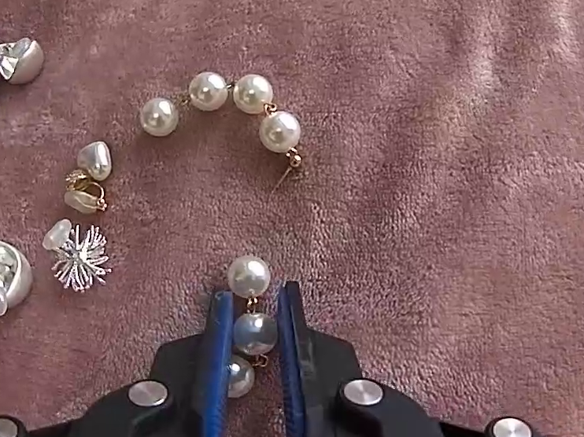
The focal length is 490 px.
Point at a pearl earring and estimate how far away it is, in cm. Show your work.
Location: (255, 336)
Endpoints: (251, 255), (252, 385)
Apparent size = √((252 - 251)² + (385 - 255)²) = 130 px
Real size ≈ 3.4 cm
Depth = focal length × real size / apparent size = 490 × 3.4 / 130 = 12.8 cm
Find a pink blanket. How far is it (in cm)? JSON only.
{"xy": [565, 20], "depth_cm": 14.0}
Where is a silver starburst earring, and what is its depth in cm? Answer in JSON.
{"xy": [80, 255], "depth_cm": 13.5}
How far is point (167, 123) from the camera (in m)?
0.14
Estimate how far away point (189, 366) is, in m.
0.09
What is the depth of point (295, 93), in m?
0.14
